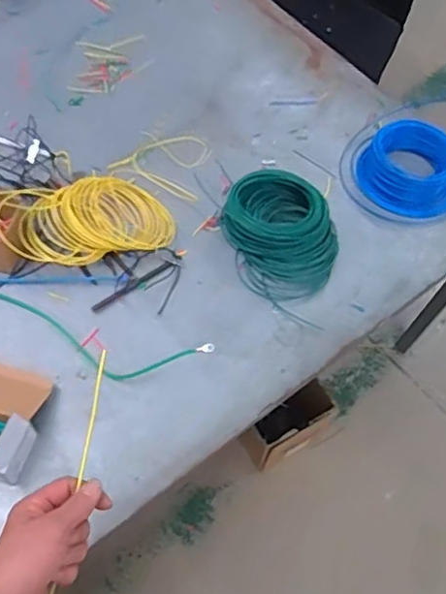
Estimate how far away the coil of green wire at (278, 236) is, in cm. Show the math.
Endpoints: (276, 169), (276, 304)
Actual span ~ 25.4 cm
Apparent span = 304 - 169 = 135 px
Focal length ~ 580 px
Depth = focal length * actual span / apparent span = 580 * 25.4 / 135 = 109.1 cm
